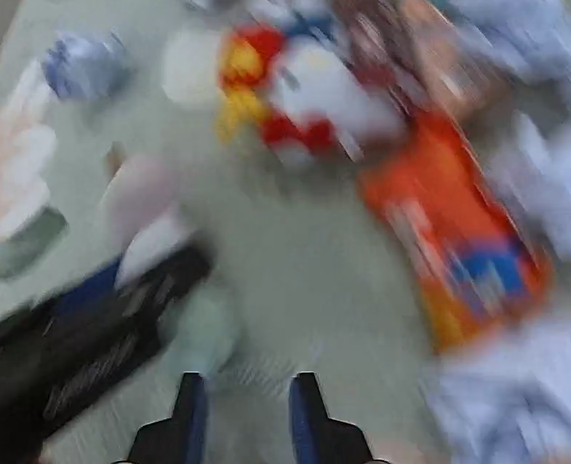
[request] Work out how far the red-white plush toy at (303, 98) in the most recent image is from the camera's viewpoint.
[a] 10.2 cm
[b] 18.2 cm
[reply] b
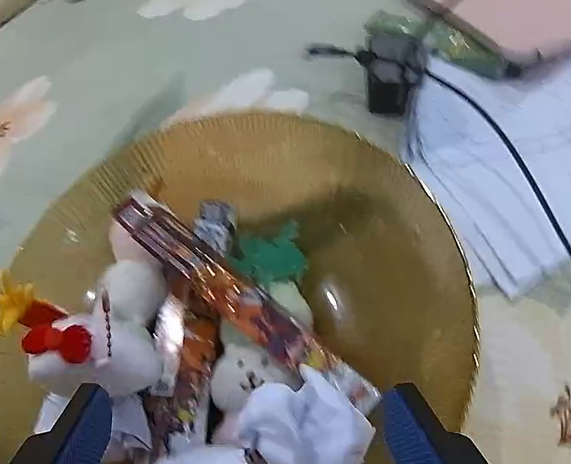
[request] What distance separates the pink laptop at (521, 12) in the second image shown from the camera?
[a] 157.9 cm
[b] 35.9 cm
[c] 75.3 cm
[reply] b
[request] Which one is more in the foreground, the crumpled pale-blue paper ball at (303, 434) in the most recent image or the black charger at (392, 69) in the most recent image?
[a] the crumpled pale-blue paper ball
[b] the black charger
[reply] a
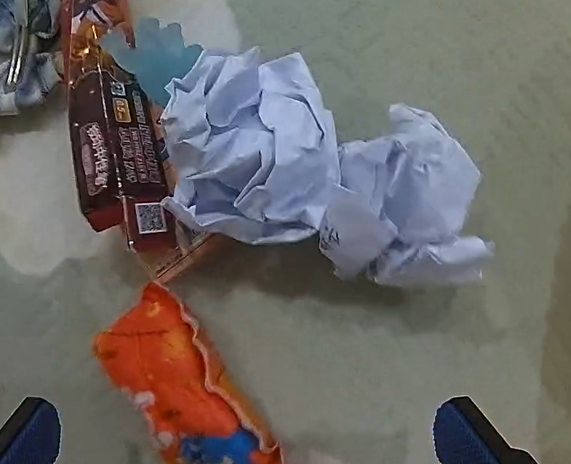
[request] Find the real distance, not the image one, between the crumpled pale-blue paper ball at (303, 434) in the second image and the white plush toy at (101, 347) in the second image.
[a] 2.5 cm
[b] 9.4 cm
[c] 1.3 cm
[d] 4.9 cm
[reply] b
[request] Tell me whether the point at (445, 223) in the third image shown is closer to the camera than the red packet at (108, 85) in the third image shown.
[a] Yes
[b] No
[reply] a
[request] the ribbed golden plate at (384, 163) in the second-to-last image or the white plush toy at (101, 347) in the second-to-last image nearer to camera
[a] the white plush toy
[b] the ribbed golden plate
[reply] a
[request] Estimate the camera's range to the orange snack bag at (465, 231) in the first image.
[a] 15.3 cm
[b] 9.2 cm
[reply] a
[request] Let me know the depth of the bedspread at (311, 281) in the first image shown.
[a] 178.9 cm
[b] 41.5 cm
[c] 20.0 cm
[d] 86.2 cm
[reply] c
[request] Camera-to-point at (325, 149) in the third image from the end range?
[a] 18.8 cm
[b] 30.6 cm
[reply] a
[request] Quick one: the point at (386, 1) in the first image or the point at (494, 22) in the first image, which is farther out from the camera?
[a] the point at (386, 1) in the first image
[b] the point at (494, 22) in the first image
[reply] a
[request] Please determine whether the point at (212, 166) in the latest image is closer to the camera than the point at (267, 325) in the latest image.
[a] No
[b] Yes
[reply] b
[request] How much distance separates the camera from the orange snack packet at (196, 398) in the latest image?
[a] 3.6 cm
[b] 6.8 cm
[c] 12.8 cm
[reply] c
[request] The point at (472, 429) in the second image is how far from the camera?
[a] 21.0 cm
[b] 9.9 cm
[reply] a
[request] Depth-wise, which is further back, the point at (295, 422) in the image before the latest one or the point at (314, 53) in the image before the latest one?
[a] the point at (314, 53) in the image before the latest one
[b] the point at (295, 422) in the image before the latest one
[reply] a
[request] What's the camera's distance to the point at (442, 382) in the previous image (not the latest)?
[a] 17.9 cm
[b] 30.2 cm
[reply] a
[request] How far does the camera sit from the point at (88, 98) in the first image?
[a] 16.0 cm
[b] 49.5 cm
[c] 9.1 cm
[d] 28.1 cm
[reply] d
